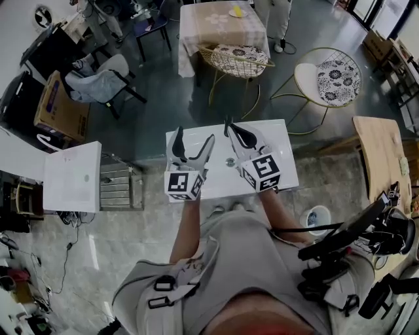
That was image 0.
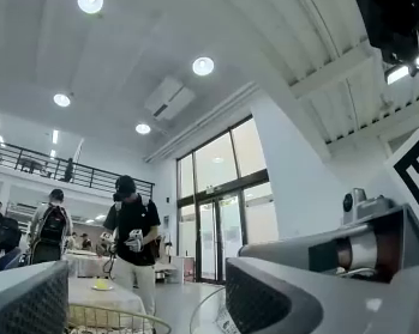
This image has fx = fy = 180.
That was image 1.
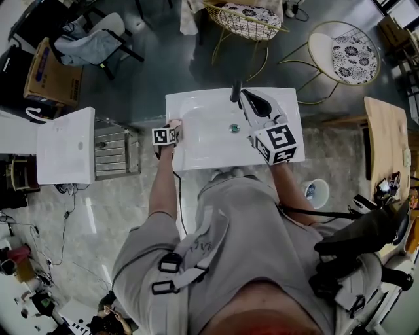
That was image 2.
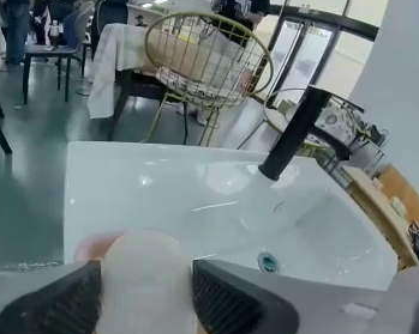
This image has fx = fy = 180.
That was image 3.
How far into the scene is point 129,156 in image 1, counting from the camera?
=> 6.72 metres
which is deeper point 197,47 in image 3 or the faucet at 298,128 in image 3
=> point 197,47 in image 3
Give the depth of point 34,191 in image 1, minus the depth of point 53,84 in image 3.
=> 2.20 metres
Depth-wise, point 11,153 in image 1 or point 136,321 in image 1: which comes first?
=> point 136,321 in image 1
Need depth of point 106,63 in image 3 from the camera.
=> 0.63 metres
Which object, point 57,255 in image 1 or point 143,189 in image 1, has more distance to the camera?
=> point 143,189 in image 1
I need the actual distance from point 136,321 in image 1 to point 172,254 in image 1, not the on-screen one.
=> 5.28 metres
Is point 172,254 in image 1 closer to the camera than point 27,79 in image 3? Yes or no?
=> no
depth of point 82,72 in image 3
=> 1.76 metres
